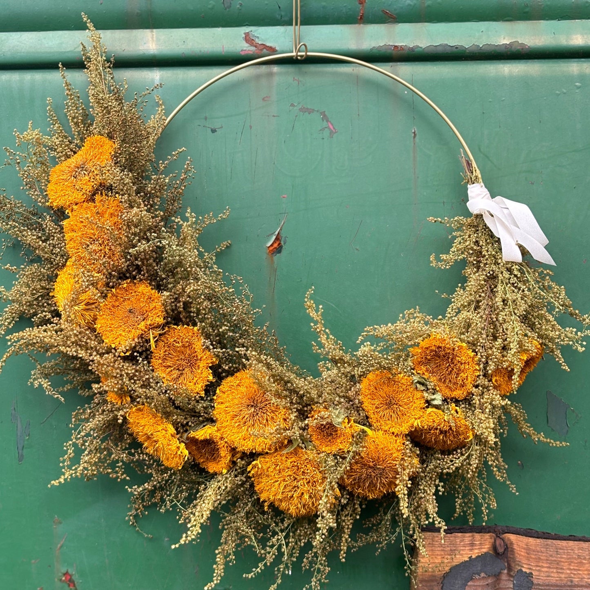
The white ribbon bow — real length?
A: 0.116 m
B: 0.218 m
A
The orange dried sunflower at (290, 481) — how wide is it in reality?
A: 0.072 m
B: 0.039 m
A
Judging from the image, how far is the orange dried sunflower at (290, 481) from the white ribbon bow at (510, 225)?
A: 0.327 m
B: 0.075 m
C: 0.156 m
A
